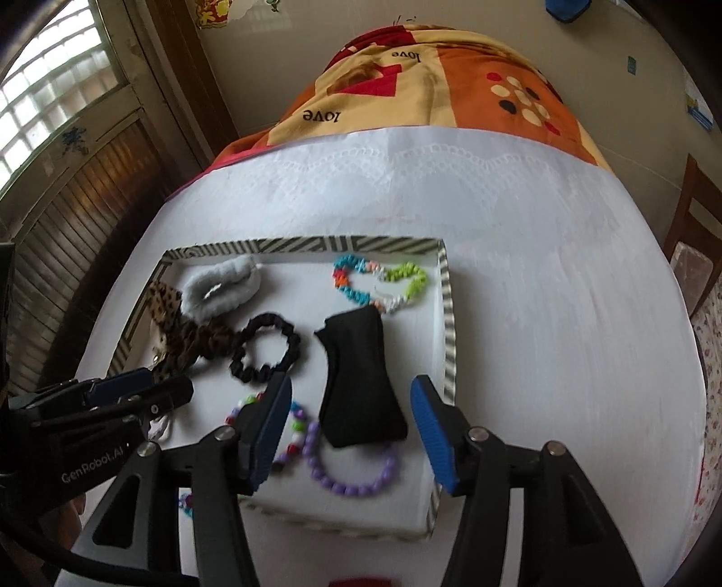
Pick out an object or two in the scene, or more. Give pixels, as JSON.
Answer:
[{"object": "purple bead bracelet", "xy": [352, 489]}, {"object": "black scrunchie", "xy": [266, 373]}, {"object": "star-bead bracelet", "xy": [361, 296]}, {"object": "orange blanket", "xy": [451, 77]}]

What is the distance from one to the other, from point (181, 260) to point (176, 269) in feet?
0.054

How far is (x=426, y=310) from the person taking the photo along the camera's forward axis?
227 mm

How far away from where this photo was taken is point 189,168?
0.552 m

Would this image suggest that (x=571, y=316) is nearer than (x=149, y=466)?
No

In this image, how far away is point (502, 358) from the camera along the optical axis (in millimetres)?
194

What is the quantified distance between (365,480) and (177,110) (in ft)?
2.579

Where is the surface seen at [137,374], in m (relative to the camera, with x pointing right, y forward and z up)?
(-0.156, 0.156, -0.048)

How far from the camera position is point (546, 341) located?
19.2cm

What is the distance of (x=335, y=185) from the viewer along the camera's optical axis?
0.288 meters

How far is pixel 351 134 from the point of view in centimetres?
29.7

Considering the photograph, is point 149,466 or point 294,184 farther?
point 294,184

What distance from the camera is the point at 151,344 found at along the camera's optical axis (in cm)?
25.8

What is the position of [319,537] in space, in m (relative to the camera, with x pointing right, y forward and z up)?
(-0.021, 0.146, -0.162)

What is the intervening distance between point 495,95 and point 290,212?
0.346 metres

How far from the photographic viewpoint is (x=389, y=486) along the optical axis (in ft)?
0.524

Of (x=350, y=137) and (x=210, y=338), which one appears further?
(x=350, y=137)

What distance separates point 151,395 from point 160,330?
0.467 feet
